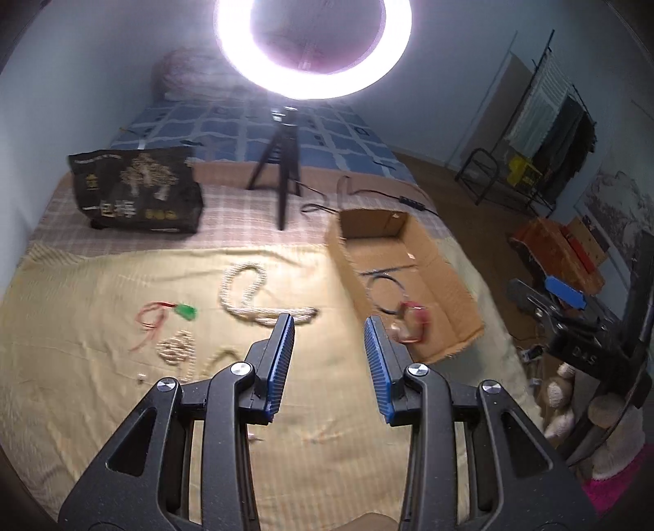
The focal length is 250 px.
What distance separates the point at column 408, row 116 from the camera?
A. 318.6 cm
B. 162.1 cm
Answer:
B
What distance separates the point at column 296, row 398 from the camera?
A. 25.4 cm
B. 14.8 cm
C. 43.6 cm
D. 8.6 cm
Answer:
A
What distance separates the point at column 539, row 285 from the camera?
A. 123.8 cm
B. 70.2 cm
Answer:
A
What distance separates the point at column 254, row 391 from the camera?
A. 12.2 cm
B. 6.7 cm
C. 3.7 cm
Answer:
B
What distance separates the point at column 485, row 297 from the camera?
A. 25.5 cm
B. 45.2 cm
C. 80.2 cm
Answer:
B
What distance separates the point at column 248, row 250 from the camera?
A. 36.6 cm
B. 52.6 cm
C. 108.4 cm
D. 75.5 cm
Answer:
A
